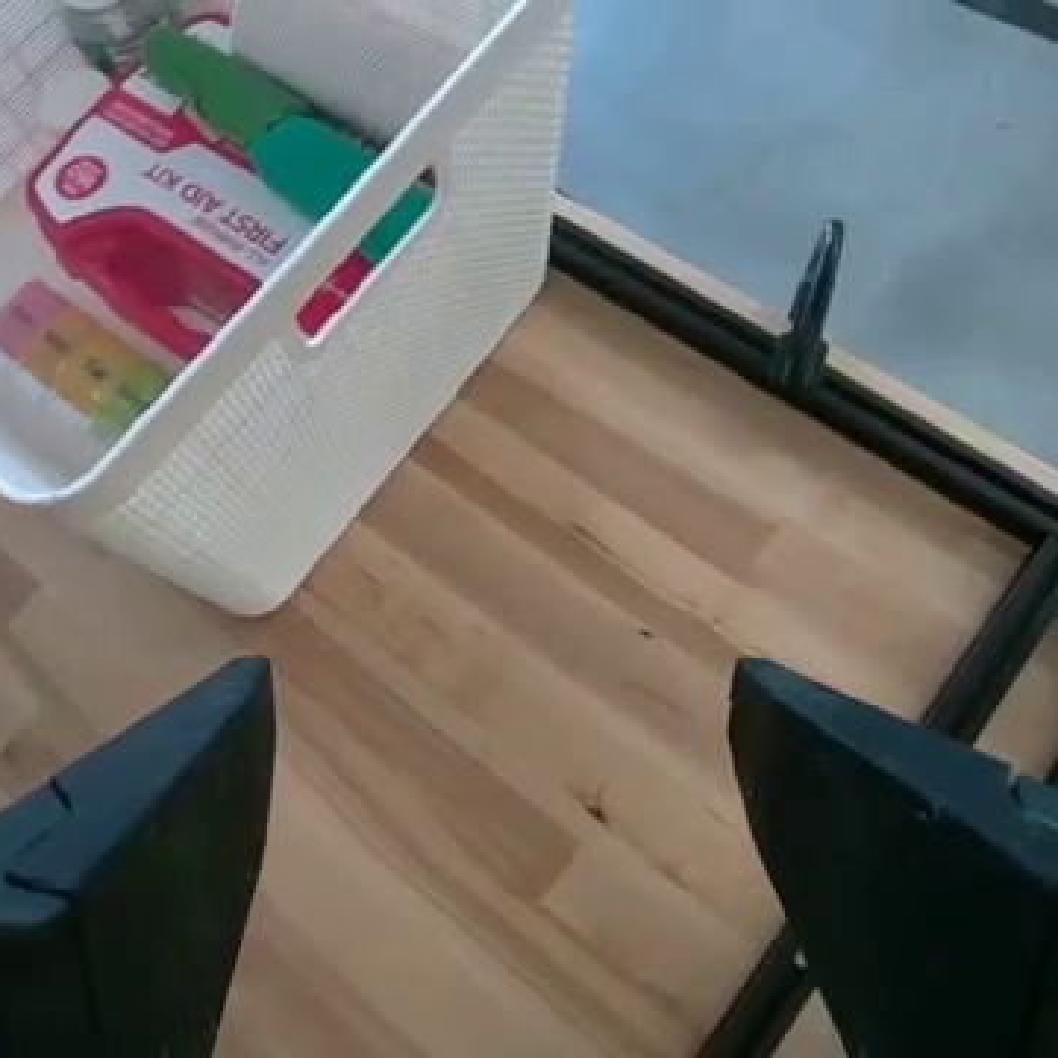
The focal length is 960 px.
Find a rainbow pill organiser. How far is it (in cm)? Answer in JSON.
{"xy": [77, 362], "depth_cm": 54.7}
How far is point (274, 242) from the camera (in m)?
0.48
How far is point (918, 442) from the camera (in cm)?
46.8
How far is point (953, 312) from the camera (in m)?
1.43
